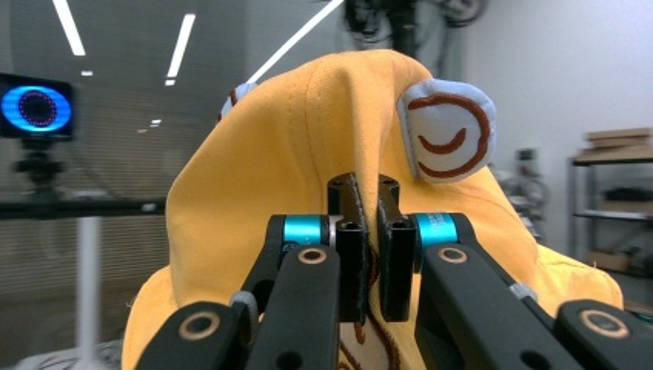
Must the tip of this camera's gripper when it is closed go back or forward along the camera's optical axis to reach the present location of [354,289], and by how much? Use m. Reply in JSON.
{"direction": "back", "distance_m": 0.025}

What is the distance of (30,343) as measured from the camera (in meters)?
1.851

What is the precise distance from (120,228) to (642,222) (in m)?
3.672

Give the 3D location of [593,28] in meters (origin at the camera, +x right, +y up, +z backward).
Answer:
(2.193, 1.278, -2.728)

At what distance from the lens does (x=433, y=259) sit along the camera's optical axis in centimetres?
6.9

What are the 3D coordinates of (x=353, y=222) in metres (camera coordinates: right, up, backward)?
(0.007, -0.010, -0.087)

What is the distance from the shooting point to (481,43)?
3.578 meters

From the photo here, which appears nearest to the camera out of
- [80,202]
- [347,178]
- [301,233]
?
[301,233]

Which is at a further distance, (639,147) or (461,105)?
(639,147)

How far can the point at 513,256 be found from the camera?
157 millimetres

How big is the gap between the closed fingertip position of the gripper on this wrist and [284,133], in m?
0.049

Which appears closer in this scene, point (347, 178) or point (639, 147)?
point (347, 178)

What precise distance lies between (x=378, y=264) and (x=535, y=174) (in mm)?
3516

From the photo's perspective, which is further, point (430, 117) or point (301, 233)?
point (430, 117)

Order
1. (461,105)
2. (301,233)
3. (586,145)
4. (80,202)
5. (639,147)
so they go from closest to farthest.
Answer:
(301,233)
(461,105)
(80,202)
(639,147)
(586,145)

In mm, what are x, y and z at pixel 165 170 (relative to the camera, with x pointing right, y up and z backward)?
(-912, 80, -1893)

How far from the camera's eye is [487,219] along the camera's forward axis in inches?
6.53

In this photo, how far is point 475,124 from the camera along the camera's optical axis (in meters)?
0.153

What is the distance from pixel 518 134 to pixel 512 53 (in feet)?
2.708

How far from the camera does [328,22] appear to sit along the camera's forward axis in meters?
2.360

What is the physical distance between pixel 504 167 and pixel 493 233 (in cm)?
356.6

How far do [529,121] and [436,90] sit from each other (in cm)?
354.3

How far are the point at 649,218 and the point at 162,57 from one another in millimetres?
3246

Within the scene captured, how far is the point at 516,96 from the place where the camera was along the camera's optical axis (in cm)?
323.4

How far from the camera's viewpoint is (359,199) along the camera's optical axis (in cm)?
10.1

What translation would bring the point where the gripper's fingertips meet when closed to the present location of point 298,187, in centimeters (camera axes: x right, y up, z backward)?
(-2.2, 0.5, -4.7)

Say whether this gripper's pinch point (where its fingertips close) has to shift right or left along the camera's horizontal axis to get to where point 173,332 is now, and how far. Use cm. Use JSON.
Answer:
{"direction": "left", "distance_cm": 3.3}
